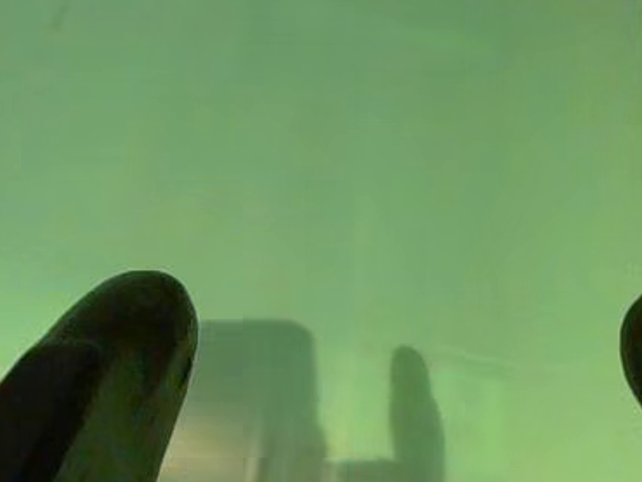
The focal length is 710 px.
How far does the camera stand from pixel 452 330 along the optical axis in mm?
266

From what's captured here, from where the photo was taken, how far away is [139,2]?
1.096ft

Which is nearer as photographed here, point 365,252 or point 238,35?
point 365,252

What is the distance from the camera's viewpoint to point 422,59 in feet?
1.118

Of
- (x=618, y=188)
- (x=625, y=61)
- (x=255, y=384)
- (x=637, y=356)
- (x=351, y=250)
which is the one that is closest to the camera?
(x=637, y=356)

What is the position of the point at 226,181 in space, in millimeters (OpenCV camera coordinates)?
(-38, -24, 288)

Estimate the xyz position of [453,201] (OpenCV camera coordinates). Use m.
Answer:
(0.057, -0.016, 0.298)

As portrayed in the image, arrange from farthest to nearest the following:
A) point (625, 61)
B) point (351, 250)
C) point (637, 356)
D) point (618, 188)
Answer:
point (625, 61), point (618, 188), point (351, 250), point (637, 356)

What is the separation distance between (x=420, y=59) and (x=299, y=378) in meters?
0.174

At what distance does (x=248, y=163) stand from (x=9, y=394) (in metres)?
0.230

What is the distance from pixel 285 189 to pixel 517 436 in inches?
5.18

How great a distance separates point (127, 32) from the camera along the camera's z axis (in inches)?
12.72

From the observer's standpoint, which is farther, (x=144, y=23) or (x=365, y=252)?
(x=144, y=23)

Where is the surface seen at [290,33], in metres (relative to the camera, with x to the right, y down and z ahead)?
(-0.014, -0.098, 0.337)

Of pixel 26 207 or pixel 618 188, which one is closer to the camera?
pixel 26 207

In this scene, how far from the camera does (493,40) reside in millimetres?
356

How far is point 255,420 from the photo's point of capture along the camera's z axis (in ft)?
0.787

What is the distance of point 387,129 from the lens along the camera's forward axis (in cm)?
31.4

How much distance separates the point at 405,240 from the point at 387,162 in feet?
0.129

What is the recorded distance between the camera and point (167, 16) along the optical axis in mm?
332

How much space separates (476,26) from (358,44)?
0.219 feet

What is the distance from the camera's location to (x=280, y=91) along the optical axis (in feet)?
1.039

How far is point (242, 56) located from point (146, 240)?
0.105 metres
